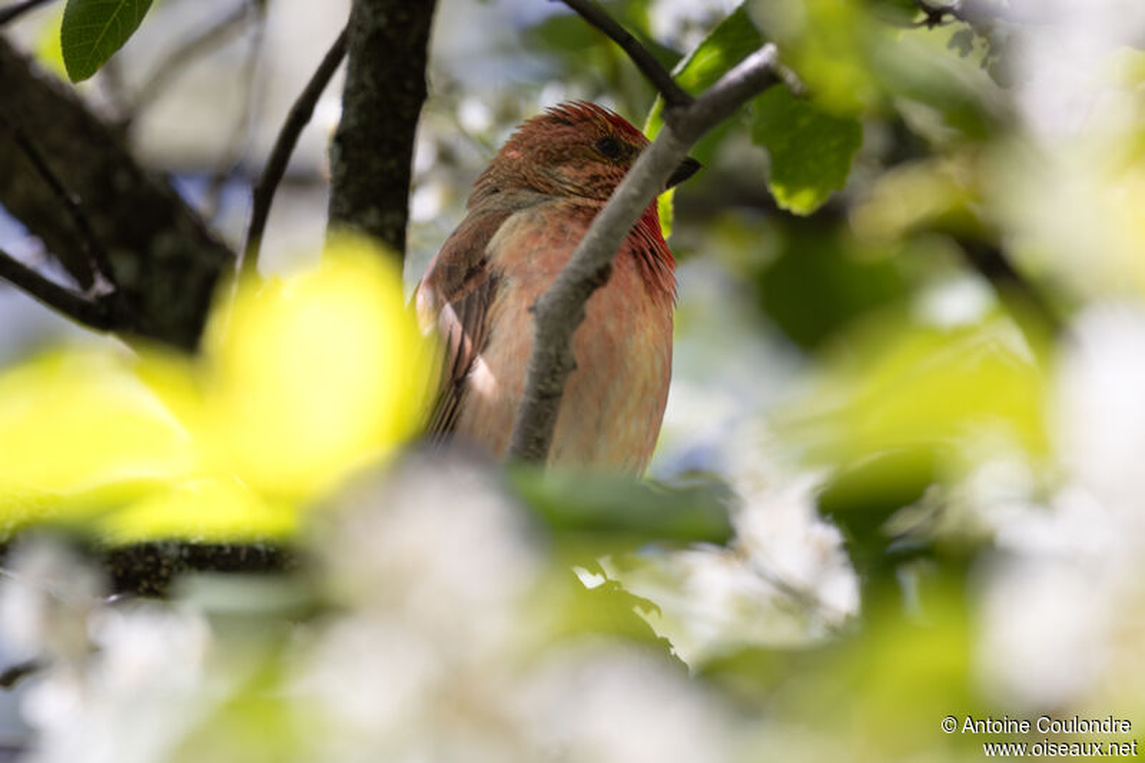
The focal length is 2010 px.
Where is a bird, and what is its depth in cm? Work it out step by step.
Pixel: (524, 268)
Edge pixels: (553, 465), (558, 105)
Apparent size = √((558 - 553)² + (465 - 105)²) = 360 px
Physical size ≈ 9.2 cm
Depth = focal length · physical size / apparent size = 2010 · 9.2 / 360 = 51.4 cm
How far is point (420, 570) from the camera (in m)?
0.276
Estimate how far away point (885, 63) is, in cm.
30.3
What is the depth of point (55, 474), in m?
0.293
